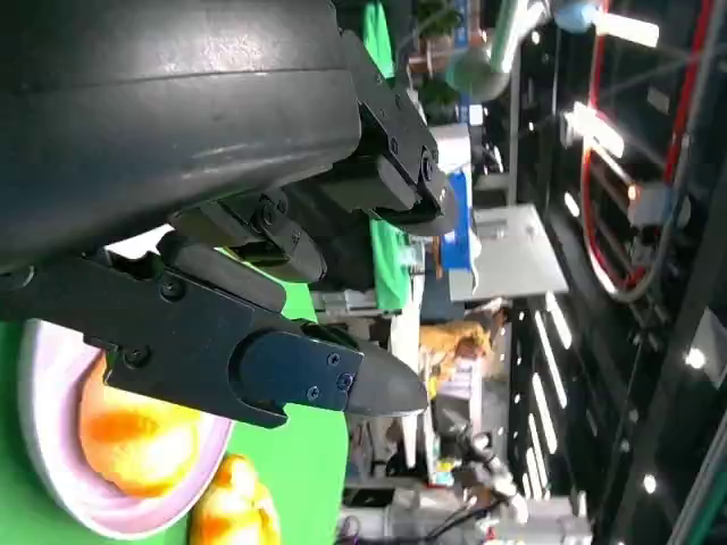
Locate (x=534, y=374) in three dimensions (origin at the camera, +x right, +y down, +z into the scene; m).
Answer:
(2.177, 1.329, 5.906)

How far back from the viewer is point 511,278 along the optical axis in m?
1.415

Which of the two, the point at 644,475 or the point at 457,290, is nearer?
the point at 457,290

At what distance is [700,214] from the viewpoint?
3.787 metres

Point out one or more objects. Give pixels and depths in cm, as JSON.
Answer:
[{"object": "plate", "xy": [59, 424], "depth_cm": 21.8}]

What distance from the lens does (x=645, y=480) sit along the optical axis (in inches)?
171.71

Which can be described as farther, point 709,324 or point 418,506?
point 709,324

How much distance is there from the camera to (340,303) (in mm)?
1118

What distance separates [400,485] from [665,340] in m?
3.074

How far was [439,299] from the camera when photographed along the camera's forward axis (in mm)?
1893

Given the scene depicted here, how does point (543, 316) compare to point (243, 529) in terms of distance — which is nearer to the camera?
point (243, 529)

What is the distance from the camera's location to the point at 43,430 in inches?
7.68

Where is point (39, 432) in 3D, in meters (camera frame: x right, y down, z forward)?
(-0.140, 0.067, 0.187)

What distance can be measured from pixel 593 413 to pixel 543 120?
390.3cm

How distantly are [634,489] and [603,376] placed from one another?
119.8 centimetres

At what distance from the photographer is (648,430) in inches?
170.00

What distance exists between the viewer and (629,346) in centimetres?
486.0

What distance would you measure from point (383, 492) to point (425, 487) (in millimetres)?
395
